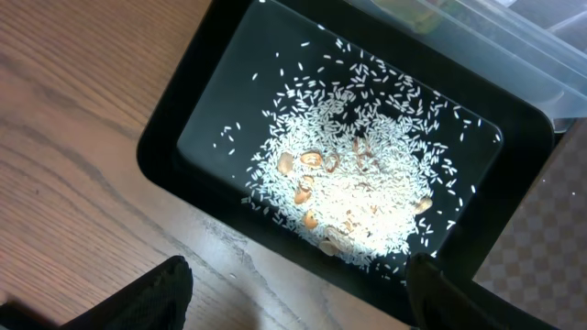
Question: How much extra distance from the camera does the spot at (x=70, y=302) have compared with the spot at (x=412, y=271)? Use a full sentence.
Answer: The extra depth of the spot at (x=70, y=302) over the spot at (x=412, y=271) is 0.189m.

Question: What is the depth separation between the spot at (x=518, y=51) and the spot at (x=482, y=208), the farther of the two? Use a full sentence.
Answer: The camera's distance to the spot at (x=482, y=208) is greater than its distance to the spot at (x=518, y=51) by 0.076m.

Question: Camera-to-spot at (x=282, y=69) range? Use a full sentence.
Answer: The camera is separated from the spot at (x=282, y=69) by 0.255m.

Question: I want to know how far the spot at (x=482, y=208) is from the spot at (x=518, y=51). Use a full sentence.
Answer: The spot at (x=482, y=208) and the spot at (x=518, y=51) are 0.131m apart.

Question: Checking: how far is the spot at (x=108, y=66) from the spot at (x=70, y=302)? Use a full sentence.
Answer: distance from the spot at (x=108, y=66) to the spot at (x=70, y=302) is roughly 0.222m

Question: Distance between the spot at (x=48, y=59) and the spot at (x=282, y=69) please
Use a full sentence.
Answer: The distance of the spot at (x=48, y=59) from the spot at (x=282, y=69) is about 0.211m.

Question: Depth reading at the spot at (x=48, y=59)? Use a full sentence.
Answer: From the viewpoint of this photo, the spot at (x=48, y=59) is 0.264m away.

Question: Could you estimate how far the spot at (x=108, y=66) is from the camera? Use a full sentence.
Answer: The camera depth at the spot at (x=108, y=66) is 0.263m.

